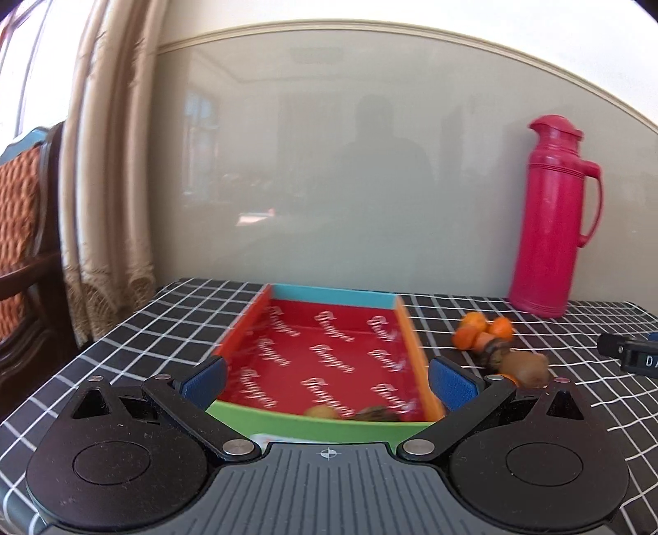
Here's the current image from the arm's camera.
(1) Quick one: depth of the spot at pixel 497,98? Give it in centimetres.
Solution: 46.9
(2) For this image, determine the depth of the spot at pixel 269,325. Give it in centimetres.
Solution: 39.2
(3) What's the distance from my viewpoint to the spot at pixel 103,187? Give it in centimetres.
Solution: 45.5
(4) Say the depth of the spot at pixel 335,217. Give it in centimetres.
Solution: 57.3
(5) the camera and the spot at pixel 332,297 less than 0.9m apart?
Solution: yep
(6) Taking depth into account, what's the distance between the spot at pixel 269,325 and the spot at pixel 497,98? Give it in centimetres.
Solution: 60.6
